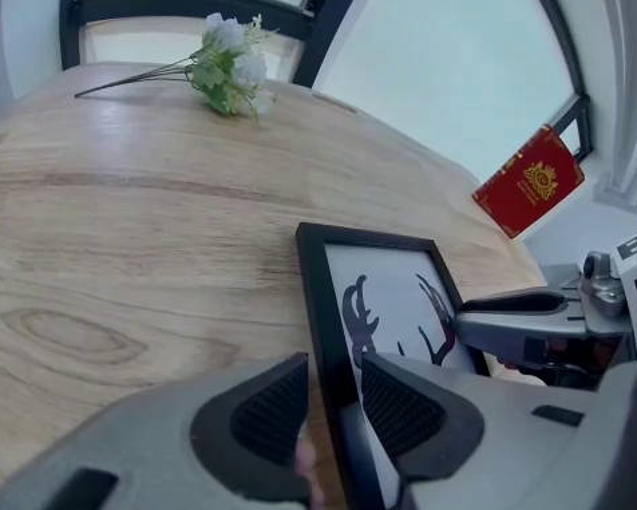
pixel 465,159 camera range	1073 mm
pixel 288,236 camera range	152 mm
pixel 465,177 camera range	570 mm
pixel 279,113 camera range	274 mm
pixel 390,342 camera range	128 mm
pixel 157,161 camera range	144 mm
